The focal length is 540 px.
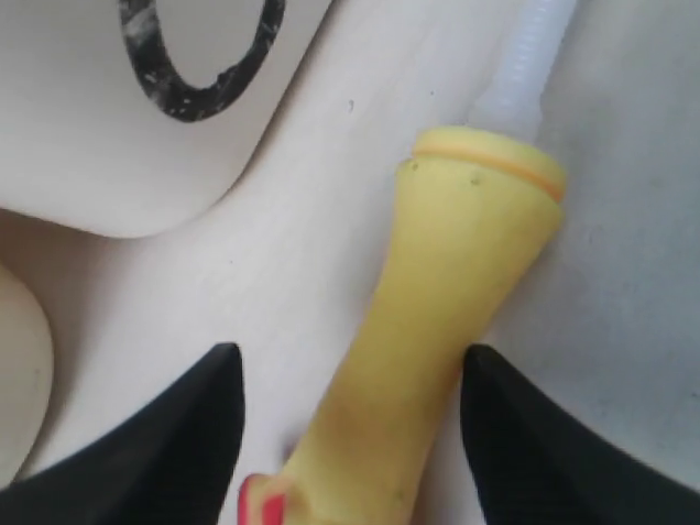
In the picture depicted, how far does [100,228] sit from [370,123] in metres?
0.092

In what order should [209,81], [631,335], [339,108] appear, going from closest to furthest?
[631,335], [209,81], [339,108]

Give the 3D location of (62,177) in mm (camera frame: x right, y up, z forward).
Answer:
(-76, 23, 144)

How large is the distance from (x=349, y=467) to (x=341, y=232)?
0.233 ft

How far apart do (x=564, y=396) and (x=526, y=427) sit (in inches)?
2.20

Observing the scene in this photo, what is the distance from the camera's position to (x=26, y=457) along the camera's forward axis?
0.610 ft

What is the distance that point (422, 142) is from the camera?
5.26 inches

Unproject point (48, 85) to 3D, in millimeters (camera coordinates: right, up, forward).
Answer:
(-67, 40, 121)

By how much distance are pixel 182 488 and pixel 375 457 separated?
47 millimetres

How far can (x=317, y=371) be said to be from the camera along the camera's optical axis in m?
0.157

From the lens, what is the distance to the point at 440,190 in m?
0.125

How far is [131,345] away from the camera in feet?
0.600

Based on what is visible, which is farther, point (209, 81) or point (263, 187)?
point (263, 187)

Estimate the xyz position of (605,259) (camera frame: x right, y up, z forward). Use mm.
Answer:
(65, 1, 139)

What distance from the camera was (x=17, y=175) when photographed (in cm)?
13.6

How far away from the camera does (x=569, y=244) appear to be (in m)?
0.143

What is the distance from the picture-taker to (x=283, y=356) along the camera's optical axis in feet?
0.532

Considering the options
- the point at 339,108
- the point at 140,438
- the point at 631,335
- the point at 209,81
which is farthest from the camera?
the point at 339,108

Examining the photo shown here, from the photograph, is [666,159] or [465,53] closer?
[666,159]

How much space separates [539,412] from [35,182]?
0.131 metres

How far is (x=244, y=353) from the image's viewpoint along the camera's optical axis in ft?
0.547

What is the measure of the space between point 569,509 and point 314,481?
0.063m

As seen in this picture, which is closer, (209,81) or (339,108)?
(209,81)
